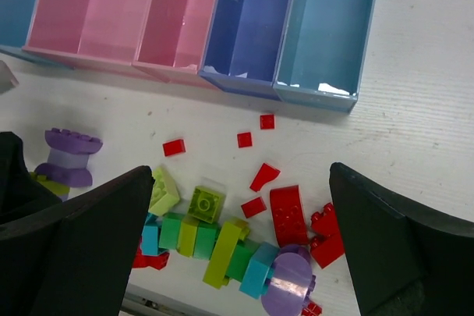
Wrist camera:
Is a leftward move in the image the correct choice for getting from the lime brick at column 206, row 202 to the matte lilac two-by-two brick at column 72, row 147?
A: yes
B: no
A
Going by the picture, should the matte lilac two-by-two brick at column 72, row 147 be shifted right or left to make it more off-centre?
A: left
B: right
A
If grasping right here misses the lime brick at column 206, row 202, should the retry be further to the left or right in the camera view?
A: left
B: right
A
